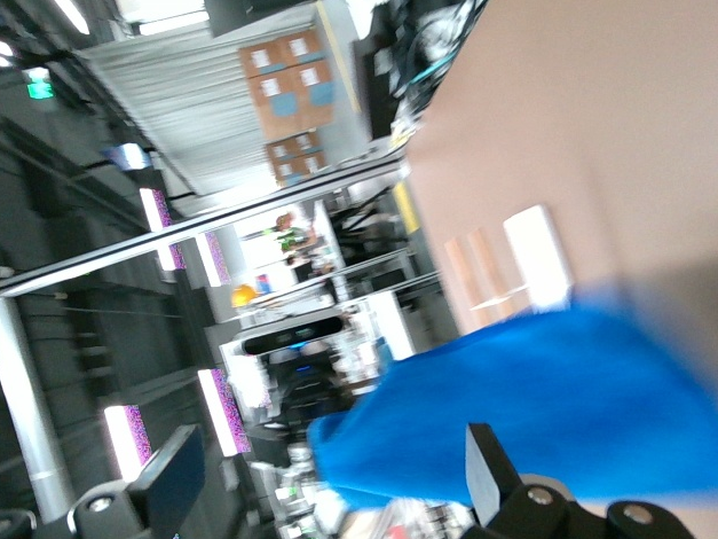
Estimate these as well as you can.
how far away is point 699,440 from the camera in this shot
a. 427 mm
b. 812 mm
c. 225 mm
c
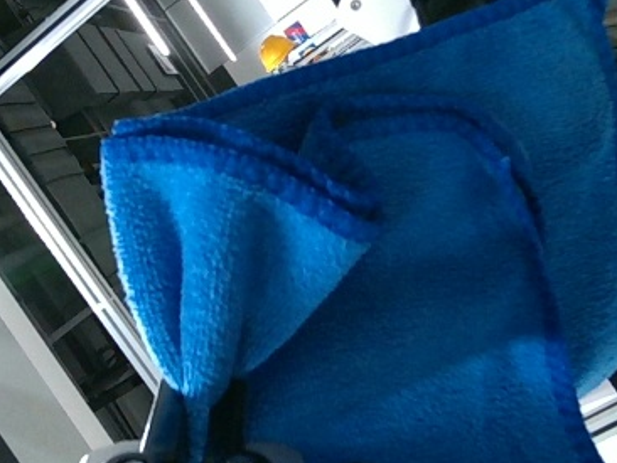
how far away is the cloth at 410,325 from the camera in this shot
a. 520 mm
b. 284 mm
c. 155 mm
c
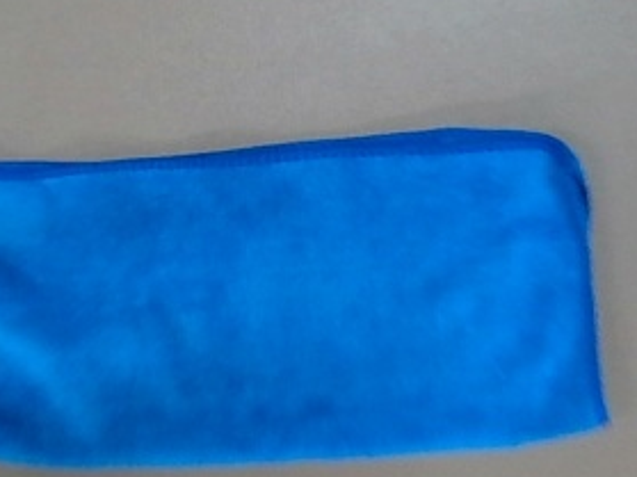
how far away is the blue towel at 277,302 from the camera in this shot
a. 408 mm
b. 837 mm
a
